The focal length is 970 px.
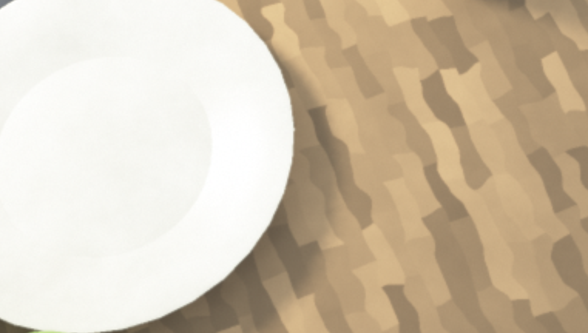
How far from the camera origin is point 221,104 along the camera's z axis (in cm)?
63.5

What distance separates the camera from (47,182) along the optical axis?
2.040 feet

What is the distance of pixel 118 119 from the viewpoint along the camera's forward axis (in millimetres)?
638

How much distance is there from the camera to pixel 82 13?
66.0 centimetres

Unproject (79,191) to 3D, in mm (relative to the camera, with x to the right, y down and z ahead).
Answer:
(-137, 16, 618)

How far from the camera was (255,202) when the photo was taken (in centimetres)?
59.3

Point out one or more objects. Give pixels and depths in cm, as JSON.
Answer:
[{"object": "plate", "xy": [98, 153], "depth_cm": 62.9}]

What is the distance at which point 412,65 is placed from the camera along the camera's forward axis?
0.648m

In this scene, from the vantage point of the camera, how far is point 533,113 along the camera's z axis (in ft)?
2.063

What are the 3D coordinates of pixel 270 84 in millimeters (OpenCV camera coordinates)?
(-15, -53, 623)

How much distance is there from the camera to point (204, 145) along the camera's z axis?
0.627 meters
